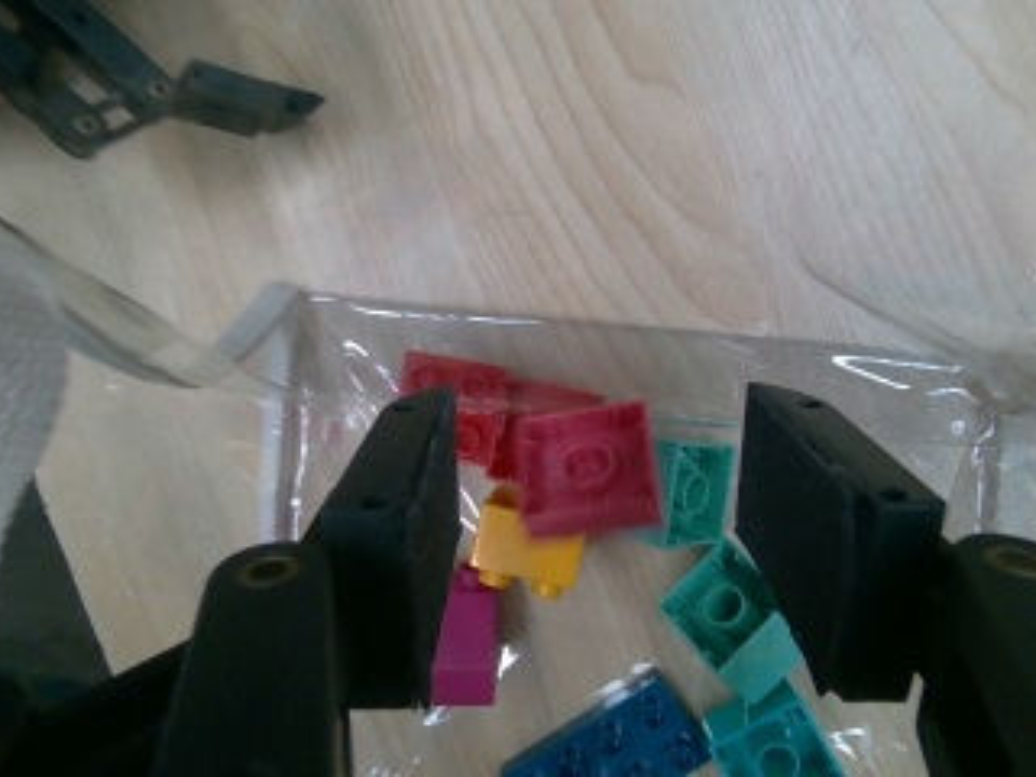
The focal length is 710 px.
the red block at (x=584, y=451) est. width (inches) = 1.5
3D distance between the blue brick at (x=636, y=736) and the yellow block at (x=513, y=558) (inches) = 3.0
